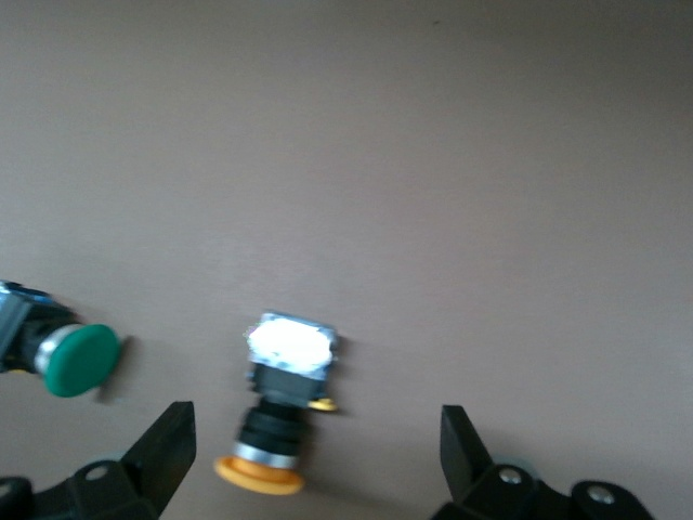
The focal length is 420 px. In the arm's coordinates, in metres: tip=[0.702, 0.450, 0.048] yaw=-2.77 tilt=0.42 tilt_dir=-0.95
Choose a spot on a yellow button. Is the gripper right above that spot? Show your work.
Yellow button: at (279, 416)
Spot straight below the gripper: (338, 408)
Error right in the picture ≈ -0.022 m
Error up in the picture ≈ -0.002 m
Picture right, in the arm's axes = (cos(yaw), sin(yaw)) = (cos(-2.77), sin(-2.77)) = (-0.932, -0.363)
Picture up, in the arm's axes = (-sin(yaw), cos(yaw)) = (0.363, -0.932)
Move = error right × picture right + error up × picture up = -0.022 × (-0.932, -0.363) + (-0.002) × (0.363, -0.932) = (0.020, 0.010) m
Target = tip + move = (0.702, 0.450) + (0.020, 0.010) = (0.722, 0.460) m
Distance to move = √(0.020² + 0.010²) = 0.022 m
Lined up (within 0.02 m)? 0.022 ≥ 0.02, so no
